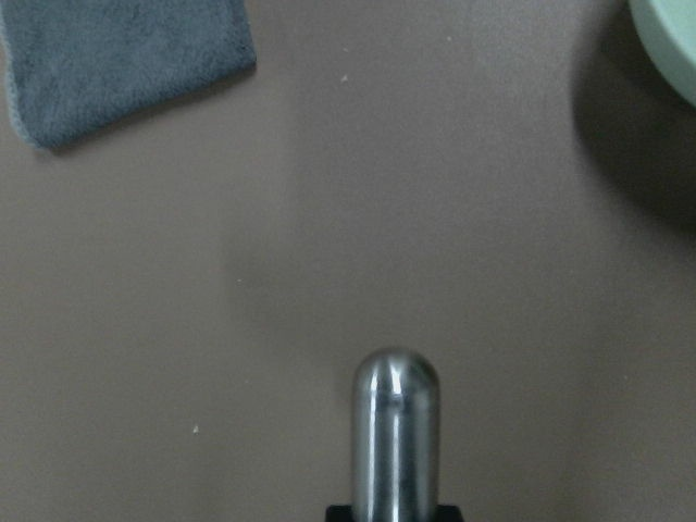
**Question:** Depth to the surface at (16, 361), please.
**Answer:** 9.9 inches

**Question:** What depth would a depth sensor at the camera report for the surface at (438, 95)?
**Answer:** 8.3 inches

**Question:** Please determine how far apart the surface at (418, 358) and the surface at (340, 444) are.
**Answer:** 3.3 inches

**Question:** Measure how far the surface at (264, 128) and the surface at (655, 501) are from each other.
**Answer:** 8.6 inches

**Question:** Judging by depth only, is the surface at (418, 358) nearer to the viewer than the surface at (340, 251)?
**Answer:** yep

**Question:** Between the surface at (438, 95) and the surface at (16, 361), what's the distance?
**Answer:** 9.5 inches

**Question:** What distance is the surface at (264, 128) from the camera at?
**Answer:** 8.9 inches

